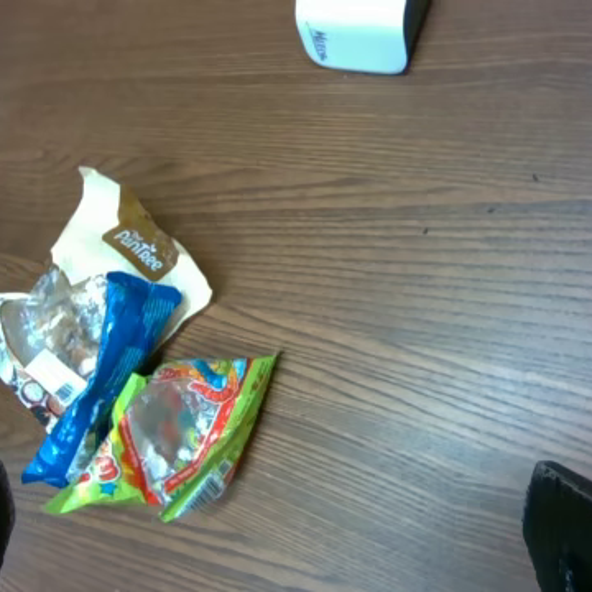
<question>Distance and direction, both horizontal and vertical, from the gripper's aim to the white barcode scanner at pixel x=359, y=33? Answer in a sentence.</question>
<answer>Go 0.069 m right and 0.083 m up.</answer>
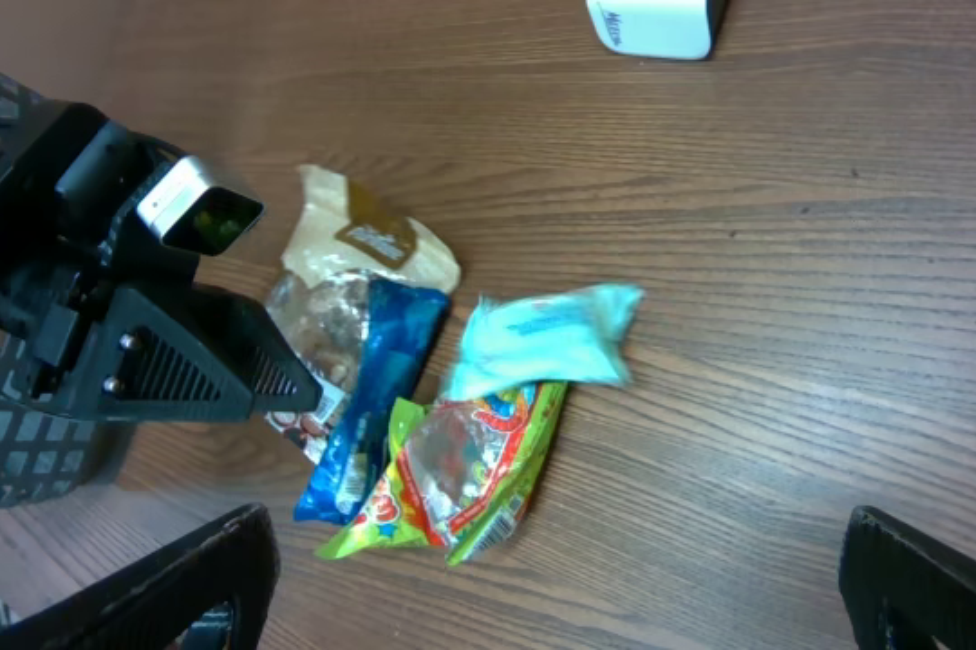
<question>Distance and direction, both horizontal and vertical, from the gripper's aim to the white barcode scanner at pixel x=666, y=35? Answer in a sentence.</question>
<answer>Go 0.075 m right and 0.085 m up.</answer>
